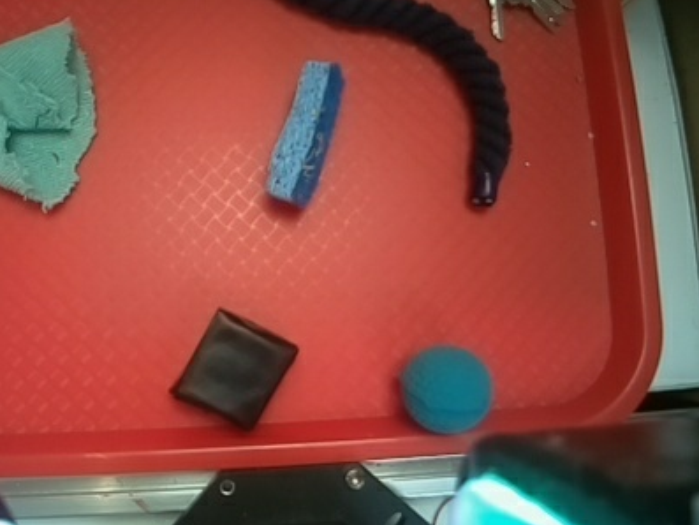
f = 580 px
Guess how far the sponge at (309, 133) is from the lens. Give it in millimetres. About 265 mm
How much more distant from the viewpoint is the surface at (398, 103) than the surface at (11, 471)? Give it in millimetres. About 73 mm
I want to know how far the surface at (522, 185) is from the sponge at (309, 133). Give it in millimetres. About 115 mm
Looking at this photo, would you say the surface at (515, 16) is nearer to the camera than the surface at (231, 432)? No
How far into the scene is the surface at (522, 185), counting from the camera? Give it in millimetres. About 310 mm
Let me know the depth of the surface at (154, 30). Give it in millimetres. About 286 mm
